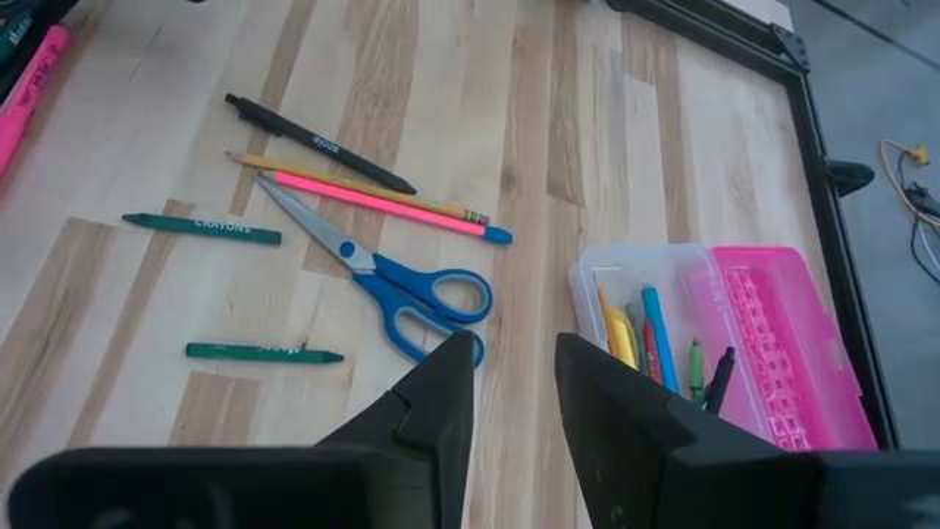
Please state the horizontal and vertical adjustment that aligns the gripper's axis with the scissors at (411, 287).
51 millimetres left; 72 millimetres down
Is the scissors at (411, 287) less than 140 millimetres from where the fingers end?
No
